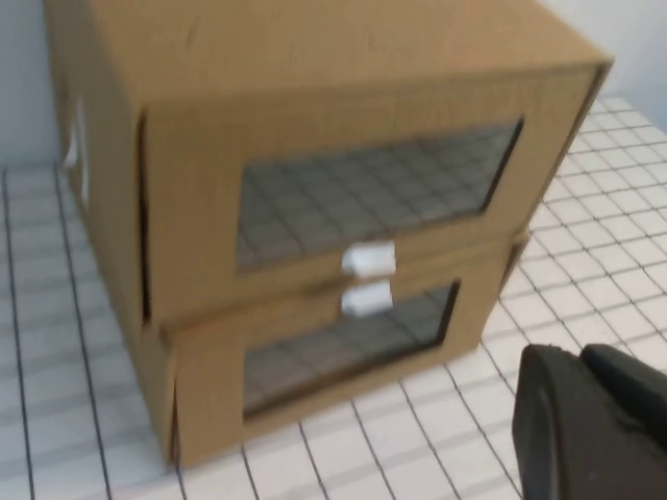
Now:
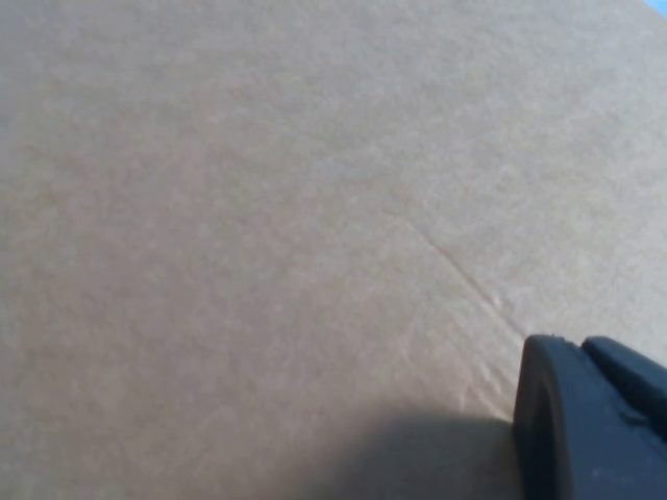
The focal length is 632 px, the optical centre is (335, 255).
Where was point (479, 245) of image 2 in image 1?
out of view
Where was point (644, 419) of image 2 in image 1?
on the gripper
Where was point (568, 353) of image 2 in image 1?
on the gripper
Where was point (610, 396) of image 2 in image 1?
on the gripper
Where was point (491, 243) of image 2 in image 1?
out of view
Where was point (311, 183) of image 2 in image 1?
out of view
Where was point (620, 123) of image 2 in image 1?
out of view
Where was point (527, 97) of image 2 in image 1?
out of view
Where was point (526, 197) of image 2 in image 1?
out of view
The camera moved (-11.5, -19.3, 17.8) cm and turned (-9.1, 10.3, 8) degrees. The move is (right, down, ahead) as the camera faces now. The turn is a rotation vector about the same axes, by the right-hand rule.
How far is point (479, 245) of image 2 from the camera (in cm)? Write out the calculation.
In image 1: out of view, so can't triangulate
Depth ~ 14.2 cm
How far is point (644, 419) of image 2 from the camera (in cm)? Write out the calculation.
In image 1: it moves with the camera, so can't triangulate
Depth ~ 9.0 cm
